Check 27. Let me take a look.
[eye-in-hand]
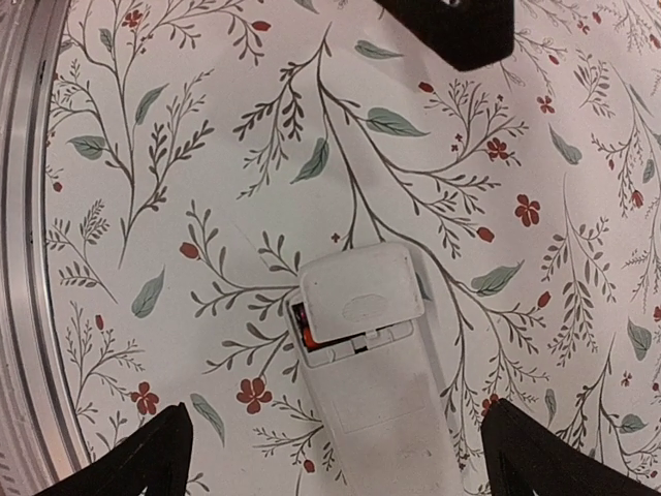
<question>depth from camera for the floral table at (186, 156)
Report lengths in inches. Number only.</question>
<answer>6.6</answer>
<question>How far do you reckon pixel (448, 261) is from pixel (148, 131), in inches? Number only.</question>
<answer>6.8</answer>
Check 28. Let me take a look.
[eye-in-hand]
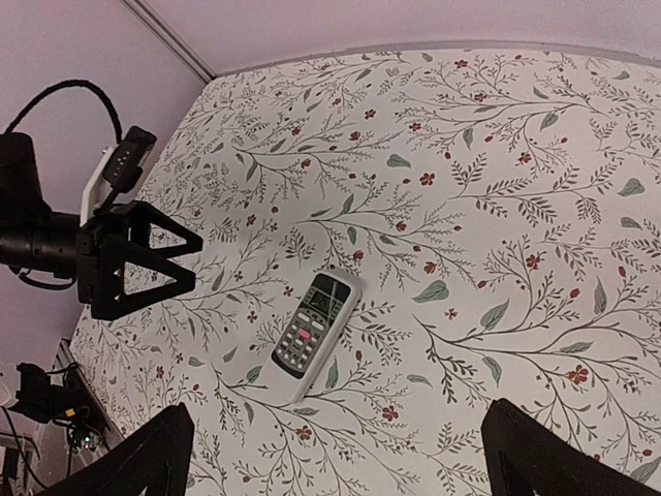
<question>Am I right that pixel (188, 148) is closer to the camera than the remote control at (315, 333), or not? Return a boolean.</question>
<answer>False</answer>
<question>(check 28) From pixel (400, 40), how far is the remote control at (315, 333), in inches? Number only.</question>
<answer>18.0</answer>
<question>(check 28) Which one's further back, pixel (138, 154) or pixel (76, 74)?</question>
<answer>pixel (76, 74)</answer>
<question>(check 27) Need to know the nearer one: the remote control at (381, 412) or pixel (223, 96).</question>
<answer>remote control at (381, 412)</answer>
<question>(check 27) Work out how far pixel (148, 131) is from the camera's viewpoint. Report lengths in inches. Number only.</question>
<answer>6.7</answer>
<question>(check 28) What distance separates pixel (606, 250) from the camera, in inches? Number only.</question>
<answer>9.6</answer>
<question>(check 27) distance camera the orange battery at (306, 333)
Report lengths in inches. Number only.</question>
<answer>5.8</answer>
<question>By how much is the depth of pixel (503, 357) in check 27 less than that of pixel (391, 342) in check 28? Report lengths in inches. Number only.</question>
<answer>5.8</answer>
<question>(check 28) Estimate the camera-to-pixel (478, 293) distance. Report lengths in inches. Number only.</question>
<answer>11.4</answer>
